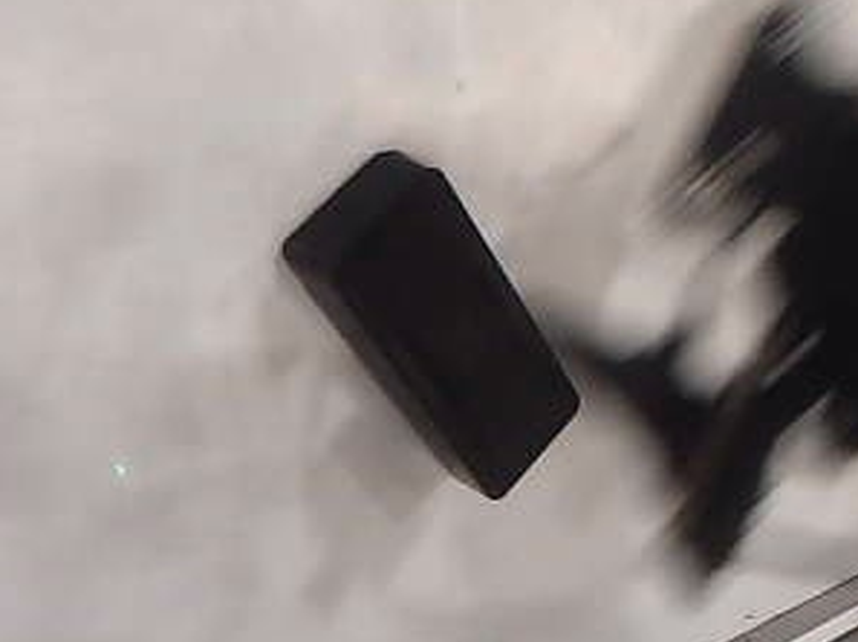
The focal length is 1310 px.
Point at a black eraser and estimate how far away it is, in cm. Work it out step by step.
Location: (388, 255)
Opposite edges: (374, 373), (505, 273)
Apparent size = √((505 - 374)² + (373 - 273)²) = 165 px
Physical size ≈ 5.5 cm
Depth = focal length · physical size / apparent size = 1310 · 5.5 / 165 = 43.7 cm
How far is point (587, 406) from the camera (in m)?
0.525
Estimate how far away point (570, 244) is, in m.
0.492
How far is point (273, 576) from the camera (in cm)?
43.8
